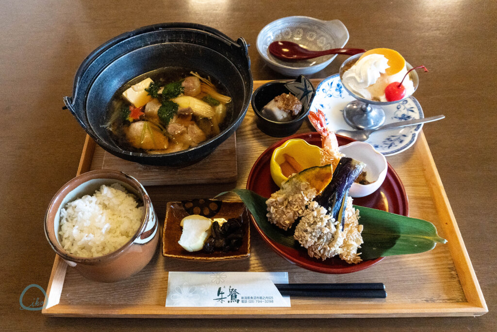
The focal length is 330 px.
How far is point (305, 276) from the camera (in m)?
0.312
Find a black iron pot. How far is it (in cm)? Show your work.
Pixel: (151, 59)
Edge pixels: (65, 99), (248, 61)
Size in pixels = sqrt((248 - 65)^2 + (99 - 61)^2) = 187 px
Physical size ≈ 21.0 cm
Distance = focal length * physical size / size in pixels = 330 * 21.0 / 187 = 37.1 cm
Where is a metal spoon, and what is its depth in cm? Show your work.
Pixel: (393, 125)
Edge pixels: (335, 132), (444, 116)
Size in pixels = sqrt((444 - 335)^2 + (132 - 116)^2) = 110 px
Physical size ≈ 13.1 cm
Distance = focal length * physical size / size in pixels = 330 * 13.1 / 110 = 39.3 cm
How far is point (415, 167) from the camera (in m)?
0.373
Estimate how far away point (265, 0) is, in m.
0.583
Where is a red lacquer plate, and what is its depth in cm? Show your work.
Pixel: (376, 200)
Edge pixels: (246, 187), (407, 214)
Size in pixels = sqrt((407 - 246)^2 + (214 - 187)^2) = 163 px
Physical size ≈ 16.4 cm
Distance = focal length * physical size / size in pixels = 330 * 16.4 / 163 = 33.2 cm
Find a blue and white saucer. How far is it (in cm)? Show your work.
Pixel: (392, 113)
Edge pixels: (315, 96), (416, 135)
Size in pixels = sqrt((416 - 315)^2 + (135 - 96)^2) = 108 px
Physical size ≈ 13.6 cm
Distance = focal length * physical size / size in pixels = 330 * 13.6 / 108 = 41.6 cm
